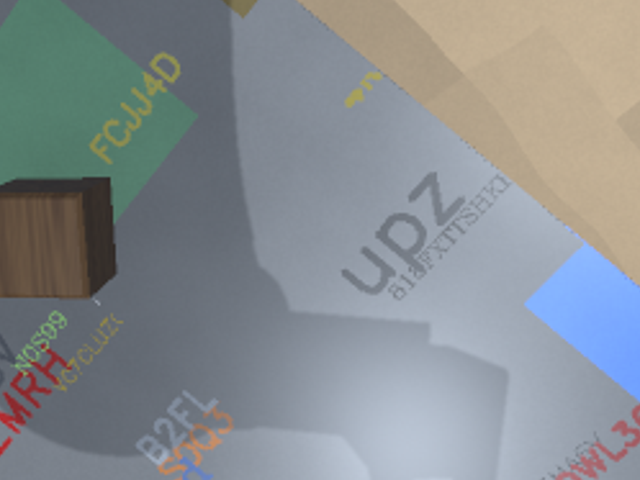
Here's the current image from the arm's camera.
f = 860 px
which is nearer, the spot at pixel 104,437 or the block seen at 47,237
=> That's the block seen at 47,237.
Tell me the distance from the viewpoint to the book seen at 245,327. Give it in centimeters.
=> Approximately 17.6 cm.
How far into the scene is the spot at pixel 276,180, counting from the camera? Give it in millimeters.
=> Its depth is about 169 mm.
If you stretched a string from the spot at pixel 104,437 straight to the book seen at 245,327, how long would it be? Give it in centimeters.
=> It's about 4.1 cm.
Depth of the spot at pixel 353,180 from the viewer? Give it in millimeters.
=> I'd say 168 mm.
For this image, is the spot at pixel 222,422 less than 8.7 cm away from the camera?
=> no
